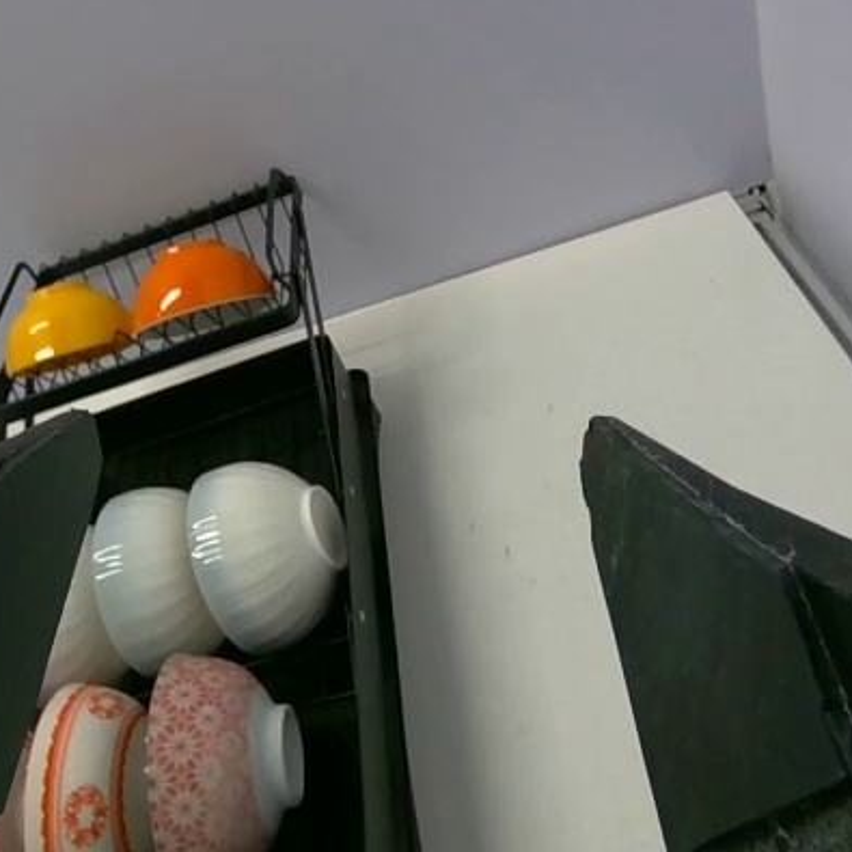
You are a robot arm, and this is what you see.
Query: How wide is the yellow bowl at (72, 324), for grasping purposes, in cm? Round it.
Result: Approximately 10 cm
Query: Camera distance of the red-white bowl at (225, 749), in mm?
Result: Approximately 403 mm
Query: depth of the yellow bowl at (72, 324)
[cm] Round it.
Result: Approximately 67 cm
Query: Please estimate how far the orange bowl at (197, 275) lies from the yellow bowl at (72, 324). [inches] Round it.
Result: Approximately 5 in
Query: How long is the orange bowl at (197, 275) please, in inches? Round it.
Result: Approximately 4 in
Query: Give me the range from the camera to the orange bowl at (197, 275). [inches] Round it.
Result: Approximately 25 in
